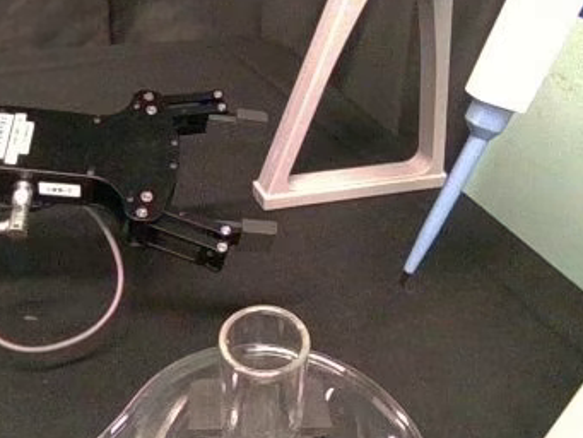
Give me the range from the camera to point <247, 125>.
387 mm
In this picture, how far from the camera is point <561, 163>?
852 mm
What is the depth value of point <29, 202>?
320 mm
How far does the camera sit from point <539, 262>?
509 mm
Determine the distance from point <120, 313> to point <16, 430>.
96 mm
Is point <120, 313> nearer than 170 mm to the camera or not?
No
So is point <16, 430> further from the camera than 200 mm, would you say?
Yes
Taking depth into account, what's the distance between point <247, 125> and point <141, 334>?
137 mm
